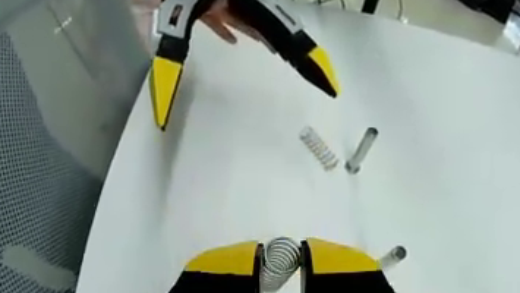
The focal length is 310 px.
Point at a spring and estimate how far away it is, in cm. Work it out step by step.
Location: (312, 141)
Endpoints: (303, 129), (335, 168)
Size in pixels = √((335 − 303)² + (168 − 129)²) = 50 px
True size ≈ 5.5 cm
Distance = focal length × true size / size in pixels = 310 × 5.5 / 50 = 34.1 cm
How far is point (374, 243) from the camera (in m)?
0.25
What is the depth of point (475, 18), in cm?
352.7
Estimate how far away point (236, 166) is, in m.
0.29
